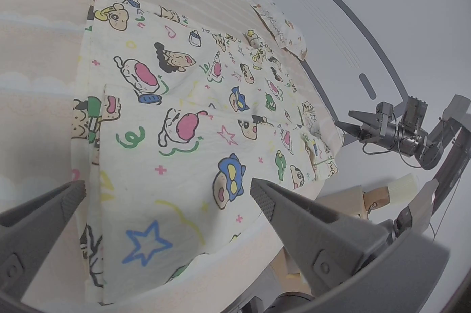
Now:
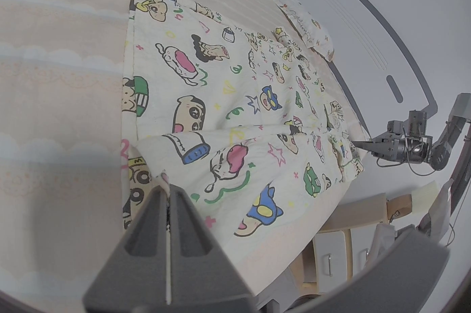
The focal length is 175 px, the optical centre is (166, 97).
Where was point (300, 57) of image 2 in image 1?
[271, 59]
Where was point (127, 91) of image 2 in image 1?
[77, 115]
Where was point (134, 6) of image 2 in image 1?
[93, 15]
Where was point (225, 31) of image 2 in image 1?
[191, 35]
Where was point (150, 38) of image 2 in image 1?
[109, 51]
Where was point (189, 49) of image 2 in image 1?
[151, 59]
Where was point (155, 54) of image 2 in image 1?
[113, 69]
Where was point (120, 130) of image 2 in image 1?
[70, 159]
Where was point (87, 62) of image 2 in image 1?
[35, 85]
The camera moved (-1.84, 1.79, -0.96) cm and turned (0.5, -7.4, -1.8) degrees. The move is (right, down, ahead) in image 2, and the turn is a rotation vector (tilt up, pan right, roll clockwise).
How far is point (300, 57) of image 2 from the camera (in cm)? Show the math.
Match in image 1: (271, 59)
Lens distortion: too large to triangulate
Depth: about 42.9 cm
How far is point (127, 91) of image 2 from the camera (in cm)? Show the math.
Match in image 1: (77, 115)
Lens distortion: too large to triangulate
Depth: about 13.8 cm
